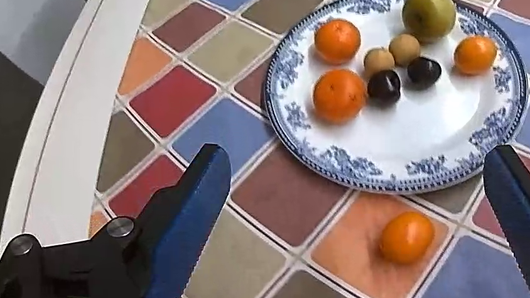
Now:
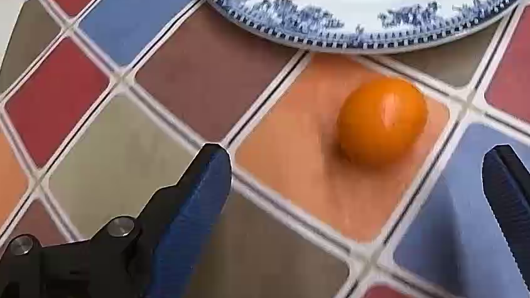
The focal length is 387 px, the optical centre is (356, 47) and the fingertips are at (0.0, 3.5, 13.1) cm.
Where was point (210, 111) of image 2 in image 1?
[291, 225]
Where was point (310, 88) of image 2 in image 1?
[360, 214]
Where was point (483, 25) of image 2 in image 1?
[474, 173]
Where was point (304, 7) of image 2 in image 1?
[355, 157]
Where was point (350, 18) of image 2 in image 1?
[386, 167]
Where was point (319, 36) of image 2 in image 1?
[367, 180]
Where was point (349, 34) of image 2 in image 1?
[386, 180]
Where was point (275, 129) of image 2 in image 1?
[337, 239]
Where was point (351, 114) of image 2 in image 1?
[389, 235]
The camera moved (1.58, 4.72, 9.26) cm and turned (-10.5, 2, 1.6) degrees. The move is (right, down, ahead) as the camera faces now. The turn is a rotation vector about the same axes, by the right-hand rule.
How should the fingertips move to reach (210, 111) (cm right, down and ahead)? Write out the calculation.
Match in image 1: (291, 225)
Lens distortion: large, but it has little effect on this depth
Without the rotation = (291, 225) rotated by (10.5, -2, -1.6) degrees = (285, 147)
Shift in x = 285 - 210 = 75 px
Pixels from centre = 285 - 356 = -71 px
Depth = (focal length * move right - pixels from centre * move ahead) / shift = (387 * 1.58 - (-71) * 9.26) / 75 = (611.46 - (-657.46)) / 75 = 1268.92 / 75 = 16.9 cm
Right of the camera ≈ -6.8 cm
Down from the camera ≈ 3.0 cm
From the fingertips = (right, down, depth) - fingertips = (-6.8, 3.0, 16.9) - (0.0, 3.5, 13.1) = (-6.8, -0.5, 3.8) cm
Would the fingertips close on that exact spot? no
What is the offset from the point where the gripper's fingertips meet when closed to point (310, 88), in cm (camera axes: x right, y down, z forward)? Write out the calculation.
Match in image 1: (360, 214)
Lens distortion: too large to triangulate
Depth by eye ≈ 16.9 cm
Right of the camera = (x - centre x) * depth / focal length = (310 - 356) * 16.9 / 387 = -2.0 cm
Down from the camera = (y - centre y) * depth / focal length = (88 - 47) * 16.9 / 387 = 1.8 cm
From the fingertips = (right, down, depth) - fingertips = (-2.0, 1.8, 16.9) - (0.0, 3.5, 13.1) = (-2.0, -1.7, 3.8) cm
Would the fingertips close on that exact spot? no
